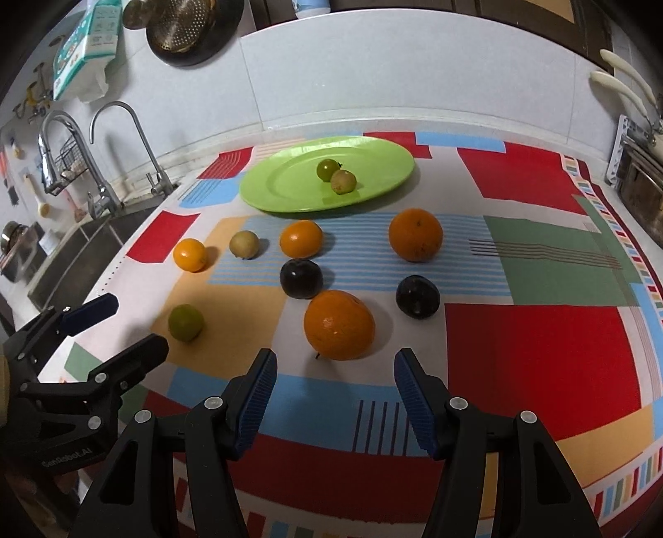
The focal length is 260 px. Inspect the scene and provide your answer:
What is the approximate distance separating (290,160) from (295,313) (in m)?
0.263

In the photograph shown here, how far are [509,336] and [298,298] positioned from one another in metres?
0.150

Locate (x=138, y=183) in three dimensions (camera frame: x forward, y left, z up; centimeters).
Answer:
(51.8, 55.6, 28.6)

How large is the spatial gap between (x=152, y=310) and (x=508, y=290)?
0.310 m

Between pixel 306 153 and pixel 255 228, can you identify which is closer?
pixel 255 228

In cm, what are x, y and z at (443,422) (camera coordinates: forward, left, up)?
(6.6, -3.4, -4.3)

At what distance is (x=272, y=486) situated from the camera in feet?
0.335

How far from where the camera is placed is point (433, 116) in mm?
331

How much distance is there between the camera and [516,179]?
26.0cm

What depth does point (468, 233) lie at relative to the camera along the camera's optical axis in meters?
0.203

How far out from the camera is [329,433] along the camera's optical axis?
120 mm

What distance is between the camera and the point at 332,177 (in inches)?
9.94

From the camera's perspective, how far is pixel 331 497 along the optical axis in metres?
0.096

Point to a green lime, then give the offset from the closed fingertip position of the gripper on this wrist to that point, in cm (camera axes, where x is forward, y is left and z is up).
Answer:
[186, 323], offset (3.1, 10.9, 0.9)

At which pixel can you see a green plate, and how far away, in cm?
(281, 186), 29.8 cm

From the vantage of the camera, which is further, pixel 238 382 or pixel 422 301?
pixel 422 301

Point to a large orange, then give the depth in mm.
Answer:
[339, 324], 126 mm

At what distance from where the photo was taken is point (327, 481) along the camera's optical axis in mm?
102

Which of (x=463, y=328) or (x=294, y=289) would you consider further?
(x=294, y=289)

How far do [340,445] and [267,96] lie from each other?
19.57 inches
